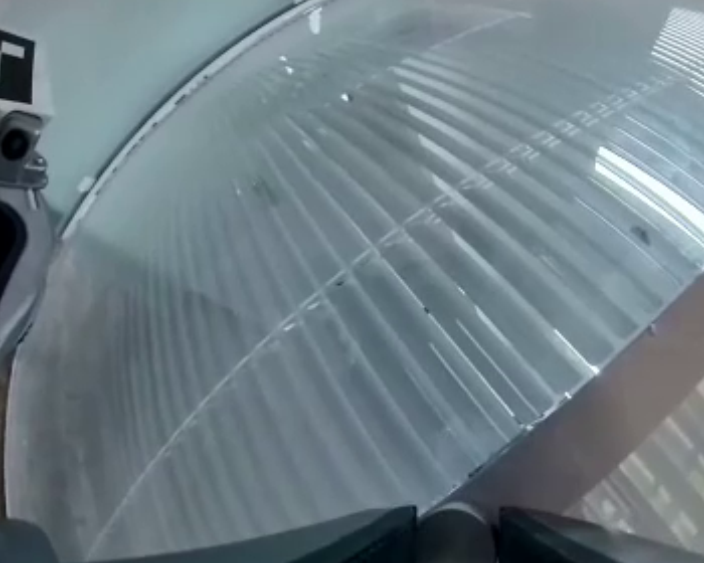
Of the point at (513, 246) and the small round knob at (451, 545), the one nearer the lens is the small round knob at (451, 545).
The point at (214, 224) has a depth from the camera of 33.2 cm.
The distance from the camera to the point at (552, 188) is 16.6 cm.
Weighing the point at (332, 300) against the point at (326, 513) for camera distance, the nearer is the point at (326, 513).
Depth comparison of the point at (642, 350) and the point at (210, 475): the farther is the point at (210, 475).
